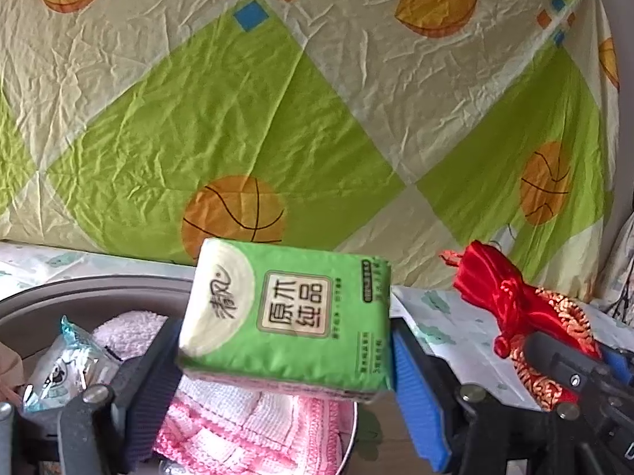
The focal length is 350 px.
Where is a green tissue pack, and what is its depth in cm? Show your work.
Pixel: (276, 318)
Opposite edges: (187, 308), (389, 331)
Size in the image = √((389 - 187)² + (331 - 308)²) = 203 px
Actual size ≈ 6.4 cm
Depth = focal length · actual size / size in the image = 350 · 6.4 / 203 = 11.0 cm
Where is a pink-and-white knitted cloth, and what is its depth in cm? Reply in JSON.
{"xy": [276, 445], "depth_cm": 15.2}
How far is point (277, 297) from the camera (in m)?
0.110
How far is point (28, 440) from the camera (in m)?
0.056
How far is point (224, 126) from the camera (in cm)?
45.1
